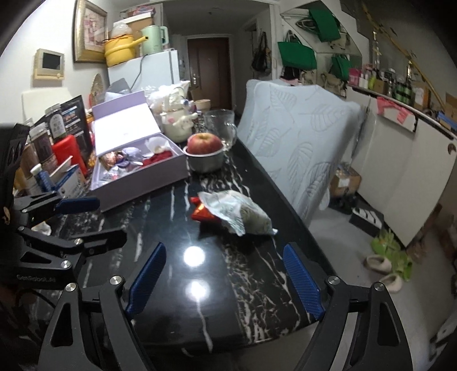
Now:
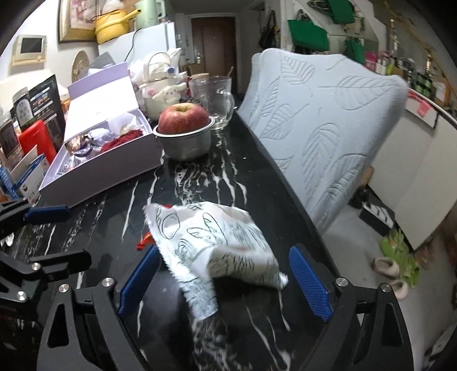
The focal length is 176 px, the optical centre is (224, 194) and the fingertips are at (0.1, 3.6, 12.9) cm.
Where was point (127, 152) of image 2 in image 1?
[164, 167]
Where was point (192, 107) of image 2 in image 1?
[211, 136]
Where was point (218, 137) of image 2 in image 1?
[226, 157]
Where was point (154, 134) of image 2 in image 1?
[185, 154]
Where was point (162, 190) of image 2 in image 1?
[194, 191]
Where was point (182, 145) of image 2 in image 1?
[204, 162]
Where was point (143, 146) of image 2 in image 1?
[177, 163]
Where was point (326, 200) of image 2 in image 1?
[305, 198]
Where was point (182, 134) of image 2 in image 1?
[206, 154]
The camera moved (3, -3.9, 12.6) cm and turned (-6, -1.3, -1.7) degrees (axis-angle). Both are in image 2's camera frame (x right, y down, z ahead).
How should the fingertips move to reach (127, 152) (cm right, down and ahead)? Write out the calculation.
Same point in image 1: (164, 167)
Lens distortion: too large to triangulate
Estimated depth ≈ 22.5 cm
Right of the camera ≈ -14.3 cm
Down from the camera ≈ -6.2 cm
From the fingertips = (right, down, depth) - fingertips = (-14.3, -6.2, 22.5) - (0.1, 3.6, 12.9) = (-14.4, -9.8, 9.6) cm
Would the fingertips close on that exact spot? no
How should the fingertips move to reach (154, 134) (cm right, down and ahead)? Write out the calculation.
Same point in image 1: (185, 154)
Lens distortion: too large to triangulate
Estimated depth ≈ 23.5 cm
Right of the camera ≈ -10.5 cm
Down from the camera ≈ -8.9 cm
From the fingertips = (right, down, depth) - fingertips = (-10.5, -8.9, 23.5) - (0.1, 3.6, 12.9) = (-10.6, -12.5, 10.6) cm
Would the fingertips close on that exact spot? no
